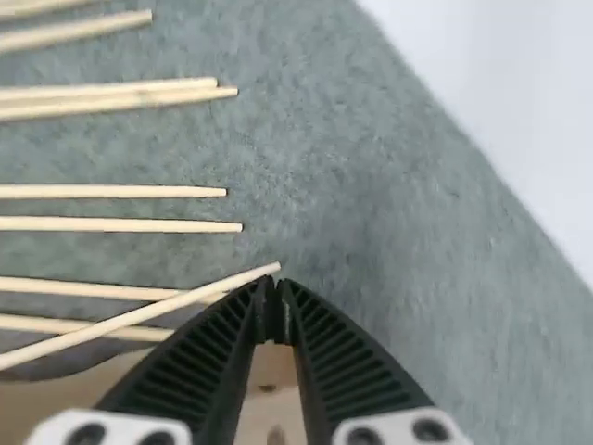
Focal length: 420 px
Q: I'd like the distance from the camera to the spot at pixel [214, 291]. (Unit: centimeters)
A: Approx. 20.7 cm.
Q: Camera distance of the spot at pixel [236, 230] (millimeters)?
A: Approx. 216 mm.
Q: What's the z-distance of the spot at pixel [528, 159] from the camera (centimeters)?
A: Approx. 26.0 cm.
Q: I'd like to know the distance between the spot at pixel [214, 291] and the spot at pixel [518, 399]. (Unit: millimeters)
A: Approx. 223 mm.
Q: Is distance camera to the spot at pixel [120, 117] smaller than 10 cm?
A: No.
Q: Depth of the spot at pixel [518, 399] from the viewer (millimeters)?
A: Approx. 285 mm.
